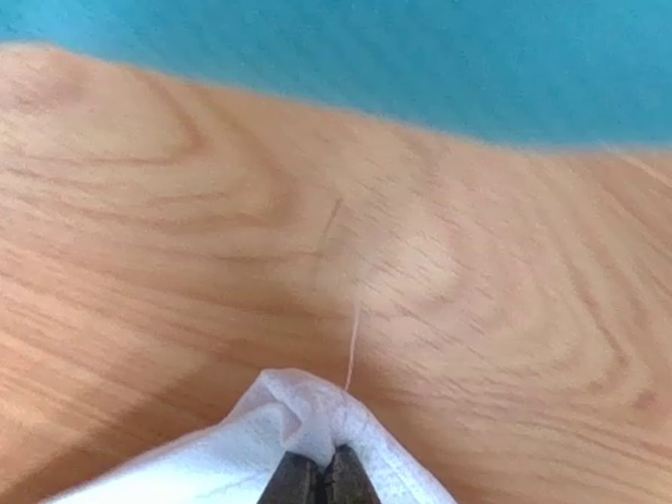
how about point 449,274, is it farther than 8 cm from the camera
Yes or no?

yes

